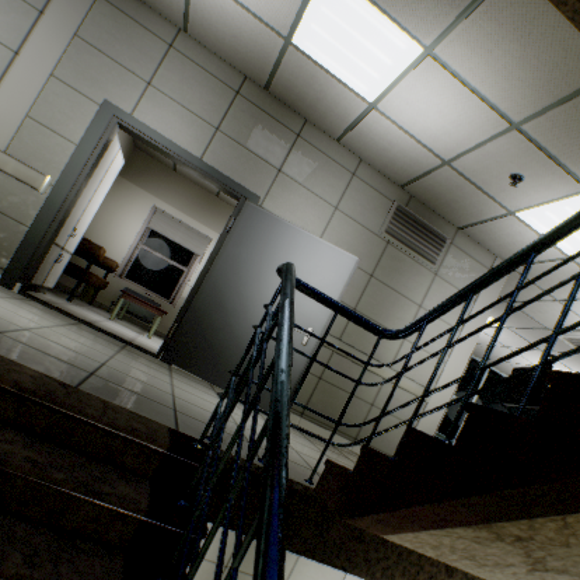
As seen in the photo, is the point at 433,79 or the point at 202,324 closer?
the point at 433,79

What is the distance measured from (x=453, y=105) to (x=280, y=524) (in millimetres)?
4158

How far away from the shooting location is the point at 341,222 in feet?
18.7

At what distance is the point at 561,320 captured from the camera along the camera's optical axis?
5.14 ft

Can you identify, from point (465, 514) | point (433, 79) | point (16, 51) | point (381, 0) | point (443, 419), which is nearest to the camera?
point (465, 514)

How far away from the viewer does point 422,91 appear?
13.8ft

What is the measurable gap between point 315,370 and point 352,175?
2.46 m

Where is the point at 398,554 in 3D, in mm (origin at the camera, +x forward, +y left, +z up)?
(2266, -595, -1443)

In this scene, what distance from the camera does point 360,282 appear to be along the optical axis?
18.8 feet

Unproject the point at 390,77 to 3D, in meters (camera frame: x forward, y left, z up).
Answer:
(4.27, -0.92, 1.88)

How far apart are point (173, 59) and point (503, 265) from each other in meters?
4.58

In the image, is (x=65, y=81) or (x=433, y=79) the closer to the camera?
(x=433, y=79)

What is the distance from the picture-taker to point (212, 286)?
16.7ft

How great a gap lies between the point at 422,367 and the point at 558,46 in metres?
3.82

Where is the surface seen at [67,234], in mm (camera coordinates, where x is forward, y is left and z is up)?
(5719, 2690, 636)

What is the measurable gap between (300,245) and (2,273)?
3.07 metres

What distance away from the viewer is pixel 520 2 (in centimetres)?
306

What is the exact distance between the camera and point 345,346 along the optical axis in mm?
5558

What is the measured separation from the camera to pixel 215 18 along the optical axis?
4815 mm

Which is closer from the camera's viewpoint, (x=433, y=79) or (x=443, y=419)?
(x=433, y=79)

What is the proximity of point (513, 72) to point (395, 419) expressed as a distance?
403 centimetres

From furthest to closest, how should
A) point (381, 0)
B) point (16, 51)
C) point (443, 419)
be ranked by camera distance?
point (443, 419), point (16, 51), point (381, 0)

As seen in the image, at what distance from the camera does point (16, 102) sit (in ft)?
15.7
